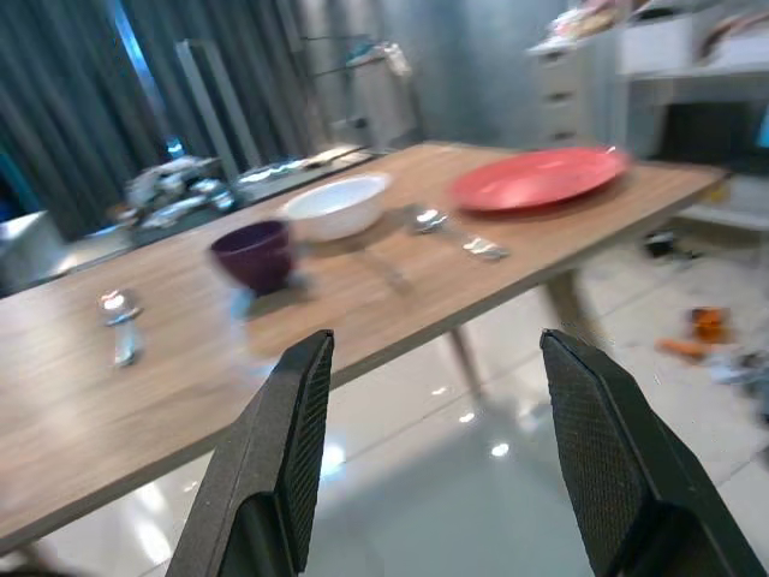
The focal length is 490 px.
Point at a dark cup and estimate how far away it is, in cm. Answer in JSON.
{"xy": [255, 253], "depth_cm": 50.8}
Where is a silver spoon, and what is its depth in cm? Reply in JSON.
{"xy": [425, 221], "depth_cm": 57.3}
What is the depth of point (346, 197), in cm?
70.0
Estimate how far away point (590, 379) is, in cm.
8.4
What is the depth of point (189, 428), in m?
0.346
